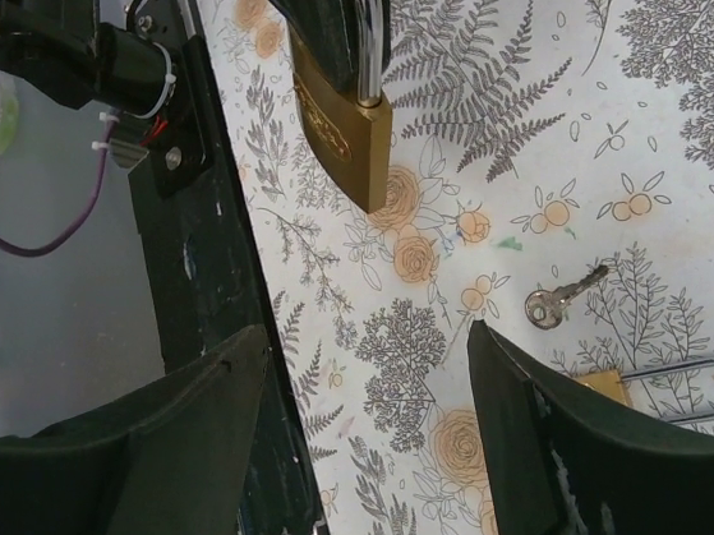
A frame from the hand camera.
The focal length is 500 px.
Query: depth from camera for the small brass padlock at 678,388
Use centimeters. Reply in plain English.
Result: In this image, the depth of the small brass padlock at 678,388 is roughly 20.6 cm.
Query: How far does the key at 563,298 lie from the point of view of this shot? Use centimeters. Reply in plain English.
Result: The z-distance from the camera to the key at 563,298 is 23.6 cm.
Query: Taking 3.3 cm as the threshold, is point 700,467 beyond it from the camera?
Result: yes
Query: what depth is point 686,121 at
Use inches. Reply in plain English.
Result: The camera is separated from point 686,121 by 8.4 in.
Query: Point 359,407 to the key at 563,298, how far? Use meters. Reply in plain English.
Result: distance from point 359,407 to the key at 563,298 is roughly 0.136 m
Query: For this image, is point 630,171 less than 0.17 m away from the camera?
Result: no
